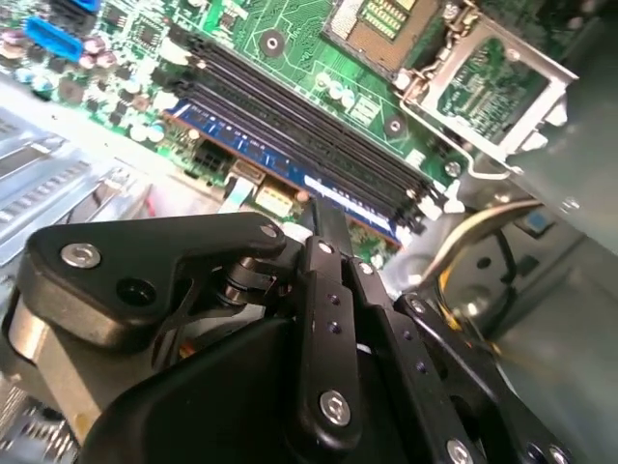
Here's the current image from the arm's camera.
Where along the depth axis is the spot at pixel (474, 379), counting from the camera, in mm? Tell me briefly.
From the lens, the spot at pixel (474, 379) is about 93 millimeters away.

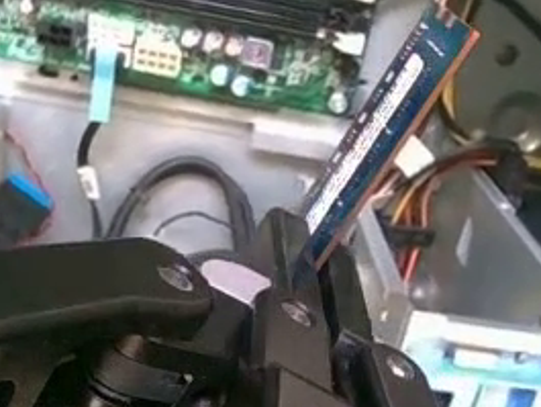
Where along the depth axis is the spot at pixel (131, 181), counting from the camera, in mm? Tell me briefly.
From the lens, the spot at pixel (131, 181) is about 381 millimeters away.

